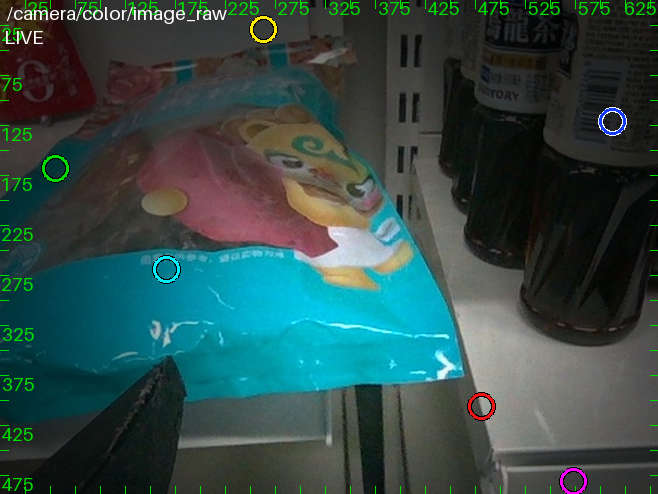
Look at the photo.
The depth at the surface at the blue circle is 0.251 m.
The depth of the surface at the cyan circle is 0.225 m.
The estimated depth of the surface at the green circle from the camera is 0.361 m.
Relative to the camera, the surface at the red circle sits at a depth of 0.274 m.
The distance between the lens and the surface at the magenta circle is 0.248 m.
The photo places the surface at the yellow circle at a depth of 0.504 m.
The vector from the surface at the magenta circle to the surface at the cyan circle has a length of 0.188 m.
